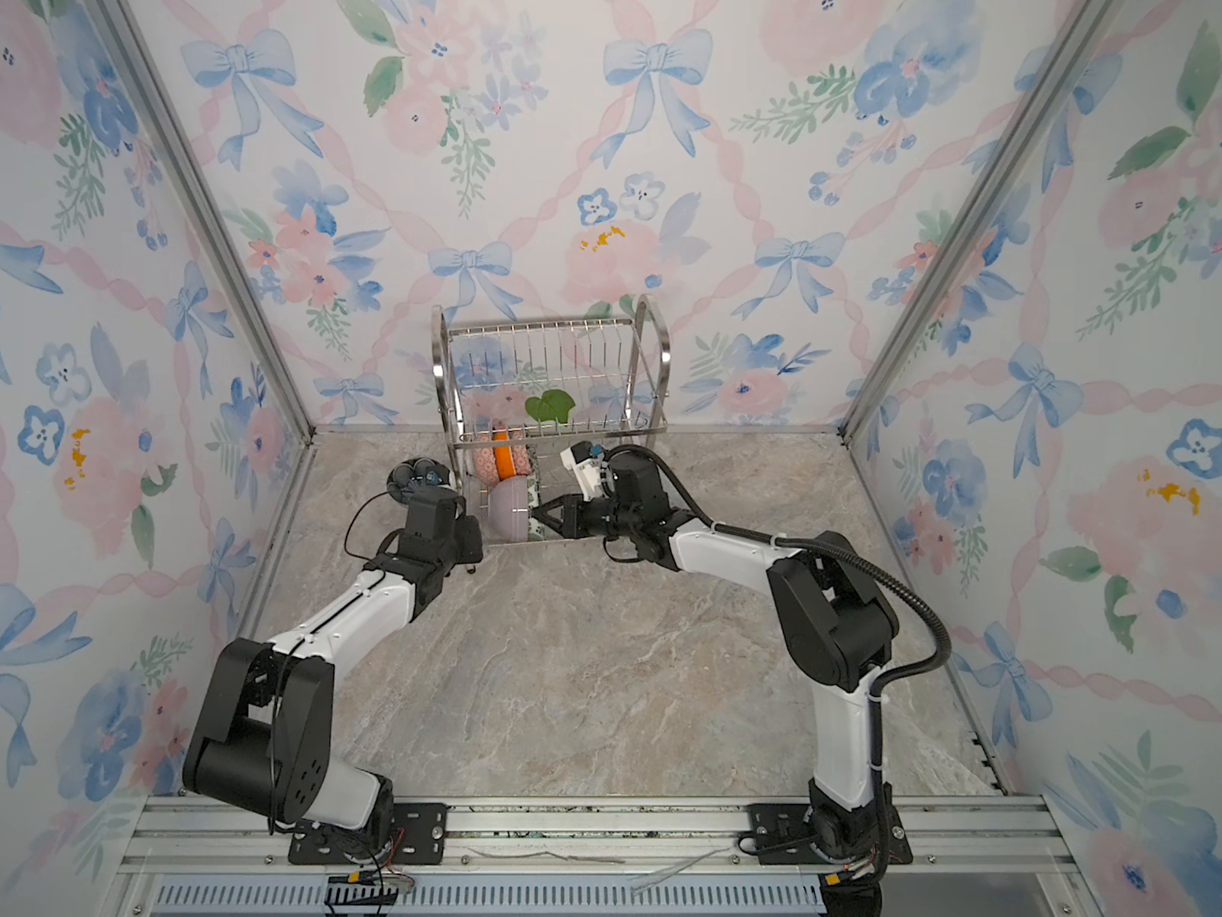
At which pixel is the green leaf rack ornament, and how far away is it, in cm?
(555, 405), 88.5 cm
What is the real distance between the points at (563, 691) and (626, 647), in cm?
12.7
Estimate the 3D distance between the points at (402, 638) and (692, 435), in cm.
71.9
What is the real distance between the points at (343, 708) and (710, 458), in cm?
83.0
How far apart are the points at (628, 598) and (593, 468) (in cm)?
25.2
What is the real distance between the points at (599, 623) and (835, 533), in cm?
46.0
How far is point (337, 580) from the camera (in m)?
1.00
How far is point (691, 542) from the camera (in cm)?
70.3
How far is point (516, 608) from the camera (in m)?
0.97
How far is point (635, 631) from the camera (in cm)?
94.3
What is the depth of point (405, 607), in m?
0.62
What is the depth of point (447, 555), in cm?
74.9
